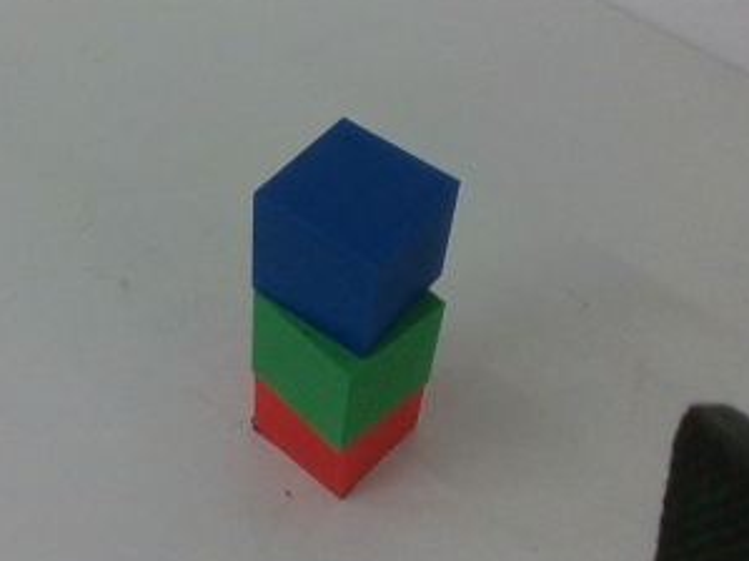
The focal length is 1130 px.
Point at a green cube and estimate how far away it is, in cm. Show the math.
Position in the image: (339, 389)
Opposite edges: (254, 371), (429, 371)
Size in pixels = 429 - 254 = 175 px
Real size ≈ 6.8 cm
Depth = focal length · real size / size in pixels = 1130 · 6.8 / 175 = 43.9 cm
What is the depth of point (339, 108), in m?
0.621
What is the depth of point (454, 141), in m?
0.607
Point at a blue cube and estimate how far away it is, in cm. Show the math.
Position in the image: (354, 204)
Opposite edges: (296, 312), (401, 150)
Size in pixels = √((401 - 296)² + (312 - 150)²) = 193 px
Real size ≈ 6.8 cm
Depth = focal length · real size / size in pixels = 1130 · 6.8 / 193 = 39.8 cm
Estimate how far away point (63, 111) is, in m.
0.611
